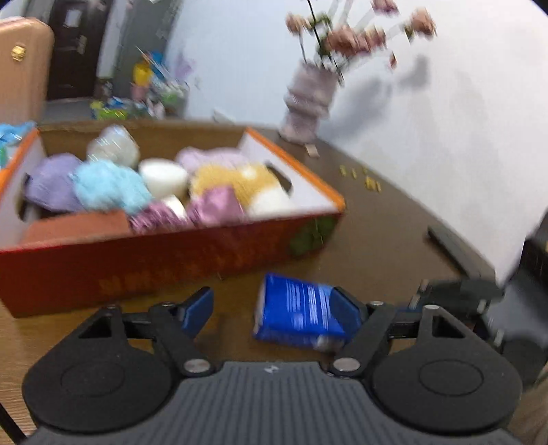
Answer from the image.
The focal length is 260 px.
3D distance between the surface at (308,136) and the surface at (239,281): 589 mm
the surface at (322,319) distance from the surface at (373,31): 657 mm
the surface at (322,319) camera range: 182 mm
the surface at (239,38) distance from the surface at (285,266): 1522 mm
the surface at (239,281) or the surface at (373,31) in front: the surface at (239,281)
viewer distance to the surface at (64,204): 194 mm
